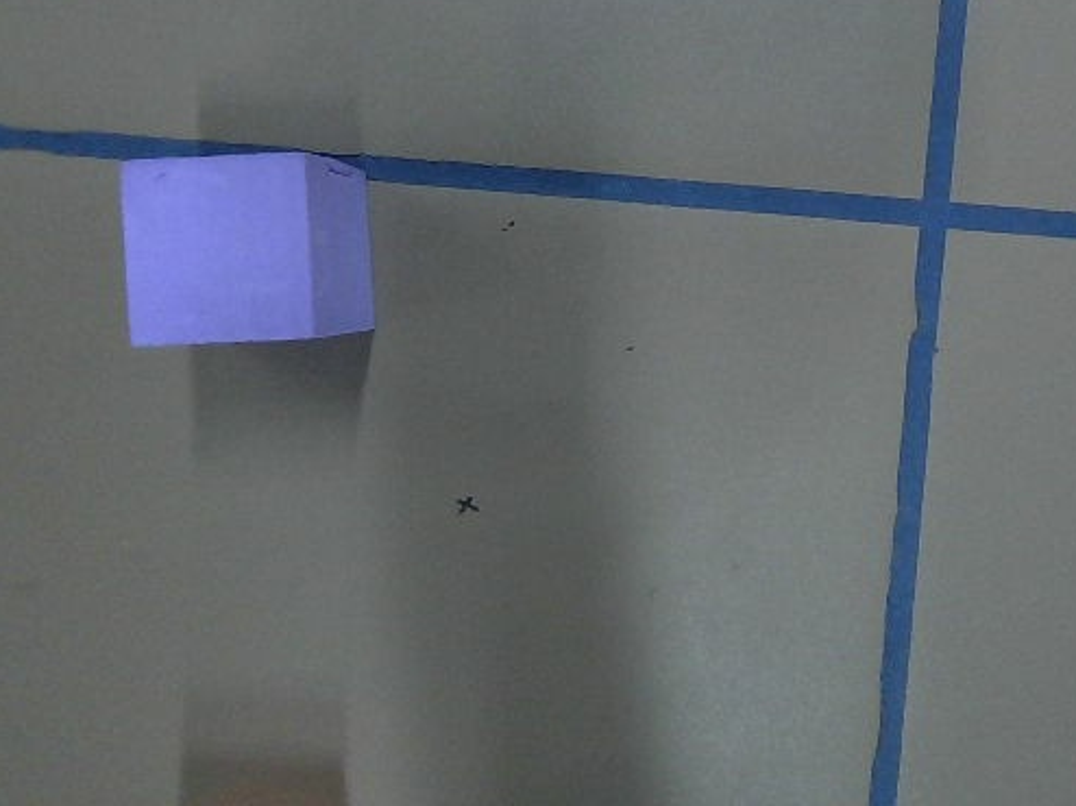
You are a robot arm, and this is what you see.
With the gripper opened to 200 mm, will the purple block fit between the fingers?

yes

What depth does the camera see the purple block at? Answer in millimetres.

322 mm

